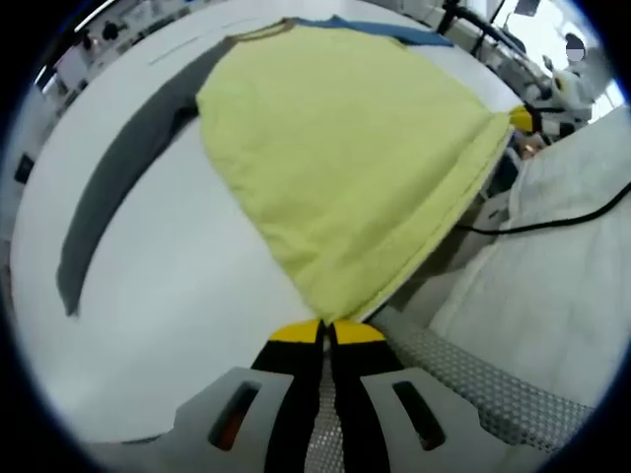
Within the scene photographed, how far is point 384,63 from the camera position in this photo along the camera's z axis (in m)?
0.209

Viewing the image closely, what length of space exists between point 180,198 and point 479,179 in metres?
0.260

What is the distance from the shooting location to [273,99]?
0.549 ft

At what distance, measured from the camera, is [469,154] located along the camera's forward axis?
16.5 centimetres

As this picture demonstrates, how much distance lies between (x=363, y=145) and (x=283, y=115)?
7.4 cm

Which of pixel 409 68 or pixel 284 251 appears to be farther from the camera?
pixel 409 68

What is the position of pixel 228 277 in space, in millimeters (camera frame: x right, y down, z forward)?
(-61, 30, 122)

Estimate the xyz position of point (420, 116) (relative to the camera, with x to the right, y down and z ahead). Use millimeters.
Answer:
(99, -117, 176)

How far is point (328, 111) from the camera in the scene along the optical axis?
0.546 feet

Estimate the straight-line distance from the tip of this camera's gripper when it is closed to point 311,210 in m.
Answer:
0.065

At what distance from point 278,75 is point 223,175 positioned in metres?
0.138

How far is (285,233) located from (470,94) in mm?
355

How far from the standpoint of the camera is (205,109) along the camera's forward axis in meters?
0.159

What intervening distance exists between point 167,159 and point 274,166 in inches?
4.30

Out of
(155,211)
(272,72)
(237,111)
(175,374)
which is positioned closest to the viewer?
(175,374)

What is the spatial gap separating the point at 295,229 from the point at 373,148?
0.088 meters

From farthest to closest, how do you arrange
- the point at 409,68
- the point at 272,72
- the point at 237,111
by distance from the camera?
the point at 409,68 → the point at 272,72 → the point at 237,111

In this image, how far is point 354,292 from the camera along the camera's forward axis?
0.118 m

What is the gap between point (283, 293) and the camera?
0.122 m

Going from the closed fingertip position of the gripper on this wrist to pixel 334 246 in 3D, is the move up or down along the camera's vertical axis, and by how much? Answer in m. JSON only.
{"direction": "up", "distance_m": 0.041}

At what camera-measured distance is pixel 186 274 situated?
0.119 metres

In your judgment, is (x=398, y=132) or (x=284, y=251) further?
(x=398, y=132)

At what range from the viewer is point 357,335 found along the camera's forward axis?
9.0 cm

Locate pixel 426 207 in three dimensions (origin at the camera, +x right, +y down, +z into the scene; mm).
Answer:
(75, -17, 141)

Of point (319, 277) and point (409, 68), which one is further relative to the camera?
point (409, 68)

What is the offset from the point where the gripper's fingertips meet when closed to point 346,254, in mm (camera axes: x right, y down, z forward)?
(16, -36, 0)

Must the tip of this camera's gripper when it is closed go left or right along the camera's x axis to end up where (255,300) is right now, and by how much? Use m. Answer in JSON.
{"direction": "left", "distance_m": 0.040}
